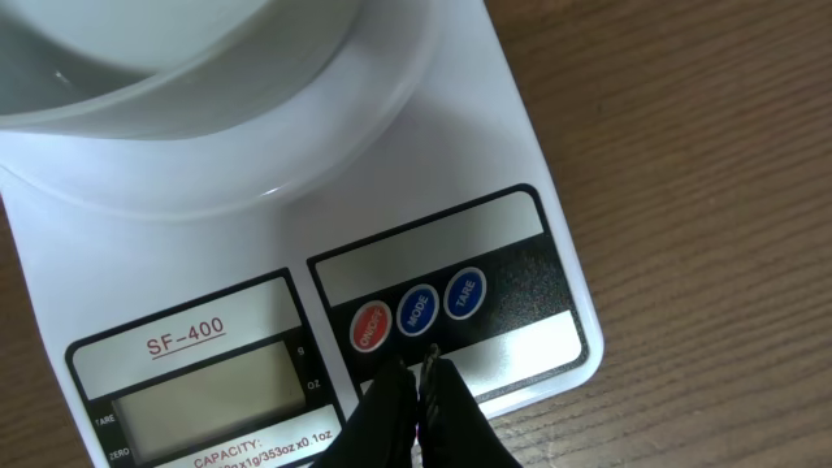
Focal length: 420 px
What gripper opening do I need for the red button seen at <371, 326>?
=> 0.5 in, roughly.
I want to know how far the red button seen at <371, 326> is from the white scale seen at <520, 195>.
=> They're about 2.2 in apart.
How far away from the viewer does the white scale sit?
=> Estimated at 4.7 in.
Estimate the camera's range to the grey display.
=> 4.7 in.
